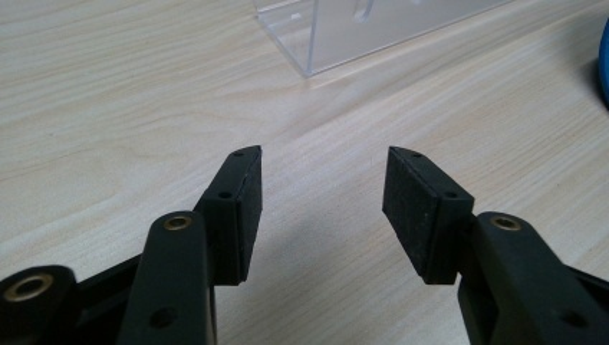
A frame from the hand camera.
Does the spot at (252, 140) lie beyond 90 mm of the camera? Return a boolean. true
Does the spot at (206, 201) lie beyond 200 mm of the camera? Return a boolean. false
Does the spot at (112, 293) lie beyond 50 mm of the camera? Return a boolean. true
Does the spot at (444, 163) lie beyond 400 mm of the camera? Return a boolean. false
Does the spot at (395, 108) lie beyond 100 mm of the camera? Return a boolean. true
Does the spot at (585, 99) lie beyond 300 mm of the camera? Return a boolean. false
